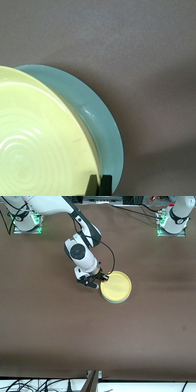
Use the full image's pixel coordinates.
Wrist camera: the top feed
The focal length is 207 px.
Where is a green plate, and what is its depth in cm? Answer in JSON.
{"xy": [101, 118], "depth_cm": 18.3}
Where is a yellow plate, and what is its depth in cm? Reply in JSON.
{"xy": [14, 150], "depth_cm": 18.3}
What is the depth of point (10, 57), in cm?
20.7
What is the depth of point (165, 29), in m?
0.163
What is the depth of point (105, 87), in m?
0.189
